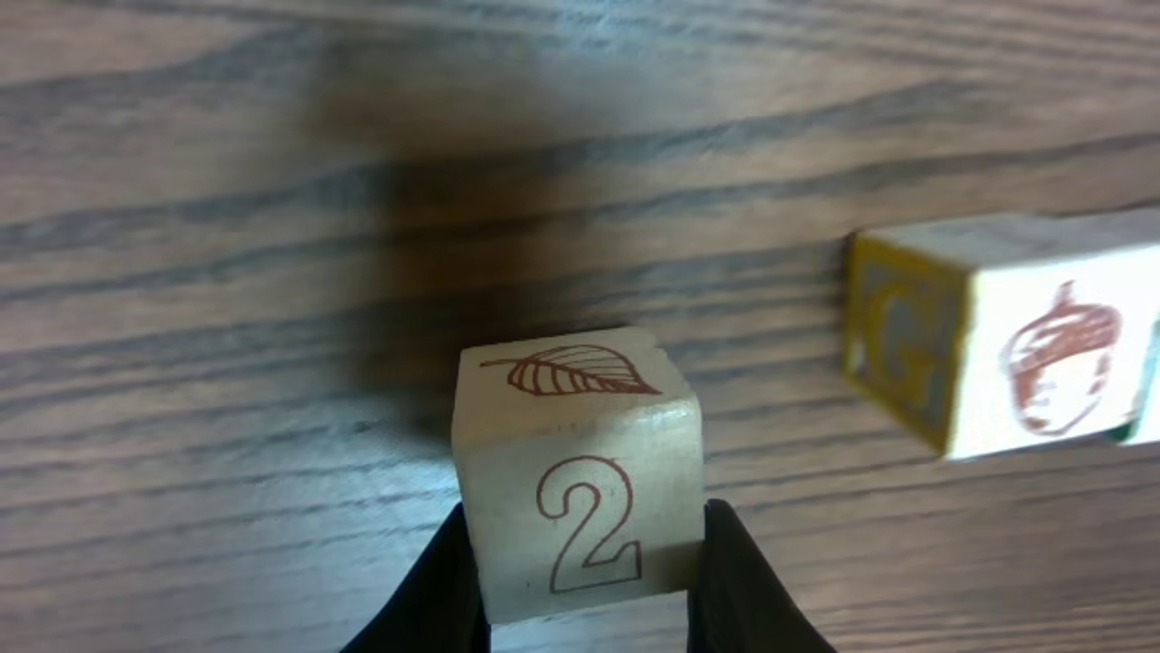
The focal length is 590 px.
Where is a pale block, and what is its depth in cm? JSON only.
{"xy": [577, 409], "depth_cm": 7.5}
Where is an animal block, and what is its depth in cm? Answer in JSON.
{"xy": [1001, 318], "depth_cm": 7.9}
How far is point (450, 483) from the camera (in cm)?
10.9
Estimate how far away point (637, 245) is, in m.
0.10
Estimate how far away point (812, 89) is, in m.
0.10
